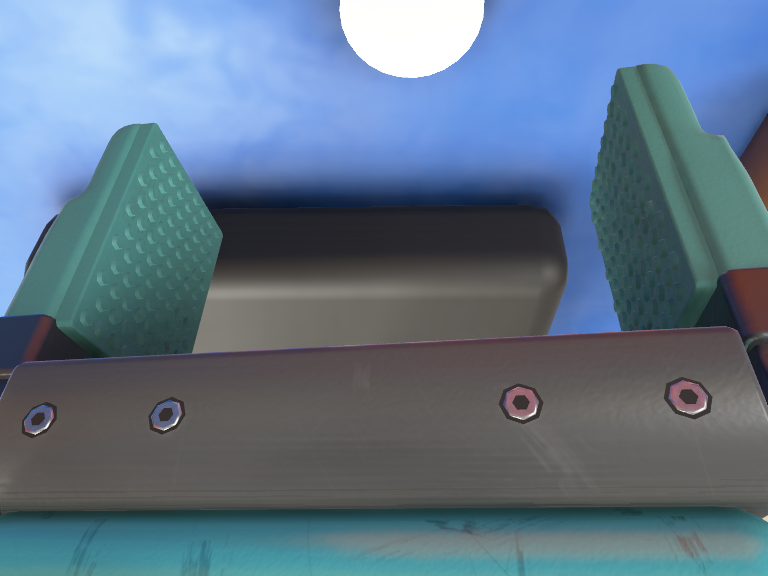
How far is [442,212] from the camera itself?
0.220 meters

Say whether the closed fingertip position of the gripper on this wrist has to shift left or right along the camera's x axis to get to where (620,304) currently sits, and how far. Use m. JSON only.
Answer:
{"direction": "right", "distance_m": 0.048}

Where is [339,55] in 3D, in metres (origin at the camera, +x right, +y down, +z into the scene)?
(-0.014, -0.075, 0.179)

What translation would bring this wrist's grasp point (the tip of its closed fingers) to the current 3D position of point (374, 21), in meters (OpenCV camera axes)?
(-0.003, -0.046, 0.027)

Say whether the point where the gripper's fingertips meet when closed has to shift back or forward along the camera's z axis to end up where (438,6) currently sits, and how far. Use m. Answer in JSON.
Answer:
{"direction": "forward", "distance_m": 0.022}

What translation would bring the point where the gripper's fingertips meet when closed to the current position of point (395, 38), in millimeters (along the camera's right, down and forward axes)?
(3, -43, 30)

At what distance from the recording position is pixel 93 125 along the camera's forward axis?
0.672 ft

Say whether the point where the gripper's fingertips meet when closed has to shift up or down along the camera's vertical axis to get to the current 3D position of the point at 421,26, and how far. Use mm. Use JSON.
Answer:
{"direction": "up", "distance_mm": 45}

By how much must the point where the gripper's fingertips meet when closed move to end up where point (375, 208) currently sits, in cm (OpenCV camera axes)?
(-0.4, -0.4, 9.6)

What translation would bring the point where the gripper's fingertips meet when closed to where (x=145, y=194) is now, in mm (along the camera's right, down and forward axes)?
(-50, 9, -14)

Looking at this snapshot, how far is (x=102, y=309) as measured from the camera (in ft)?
0.319

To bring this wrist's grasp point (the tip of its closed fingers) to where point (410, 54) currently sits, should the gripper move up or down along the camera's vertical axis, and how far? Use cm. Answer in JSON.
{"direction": "up", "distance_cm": 4.0}

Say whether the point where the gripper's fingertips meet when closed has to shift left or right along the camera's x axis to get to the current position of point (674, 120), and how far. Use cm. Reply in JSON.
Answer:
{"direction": "right", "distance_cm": 4.9}

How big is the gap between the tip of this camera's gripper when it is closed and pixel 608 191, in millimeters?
49

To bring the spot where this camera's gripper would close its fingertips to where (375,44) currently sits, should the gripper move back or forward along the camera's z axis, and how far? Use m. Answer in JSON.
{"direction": "forward", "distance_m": 0.032}

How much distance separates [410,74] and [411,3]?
0.023 m

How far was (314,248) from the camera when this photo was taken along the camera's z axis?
212 mm

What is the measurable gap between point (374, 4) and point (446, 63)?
0.091 feet

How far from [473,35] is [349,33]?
36mm

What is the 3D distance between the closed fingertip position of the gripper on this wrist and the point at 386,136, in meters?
0.081
